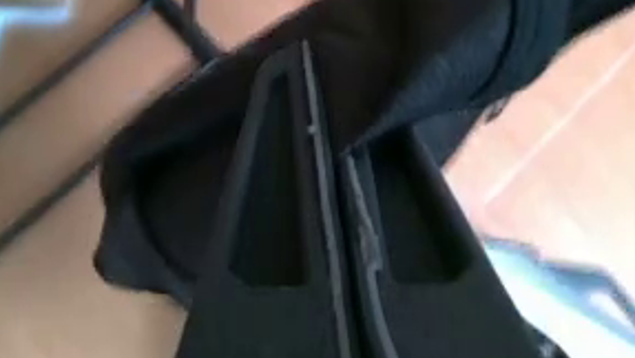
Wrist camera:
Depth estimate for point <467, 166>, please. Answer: about 4.4 feet
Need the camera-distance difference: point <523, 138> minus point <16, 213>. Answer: about 0.6 feet
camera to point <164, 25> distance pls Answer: about 4.2 feet
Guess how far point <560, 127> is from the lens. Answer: about 4.5 feet
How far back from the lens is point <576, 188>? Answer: about 4.5 feet
